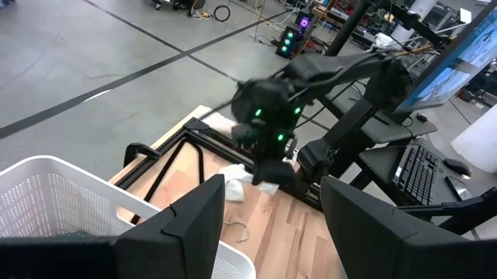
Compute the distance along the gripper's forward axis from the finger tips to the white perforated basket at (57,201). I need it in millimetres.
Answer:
about 242 millimetres
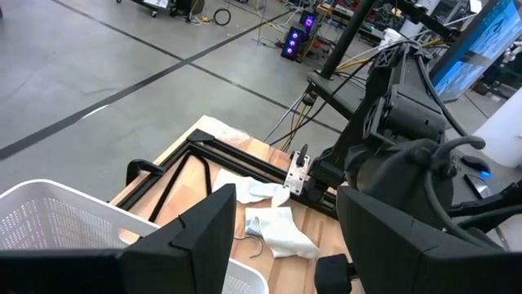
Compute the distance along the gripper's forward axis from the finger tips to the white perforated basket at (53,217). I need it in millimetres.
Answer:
about 232 millimetres
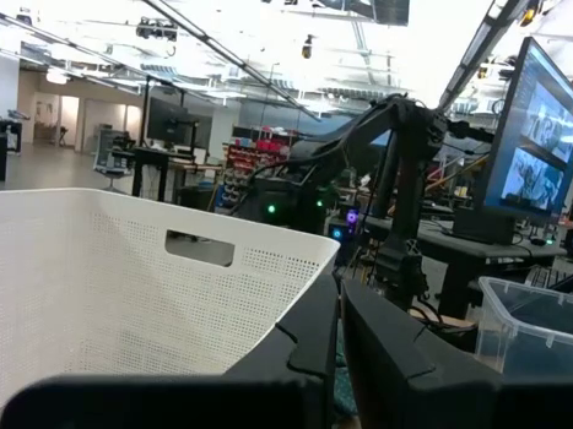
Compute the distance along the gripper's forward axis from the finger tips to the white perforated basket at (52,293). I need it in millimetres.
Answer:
about 250 millimetres
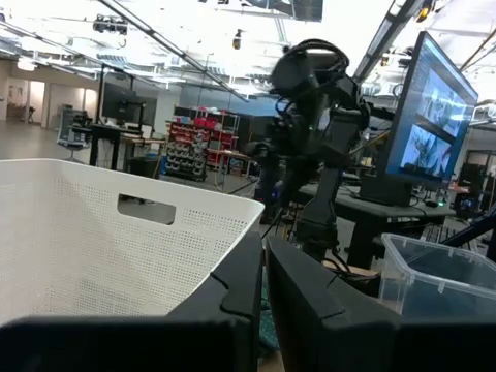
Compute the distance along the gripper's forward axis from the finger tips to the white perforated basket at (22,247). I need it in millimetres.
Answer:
about 250 millimetres
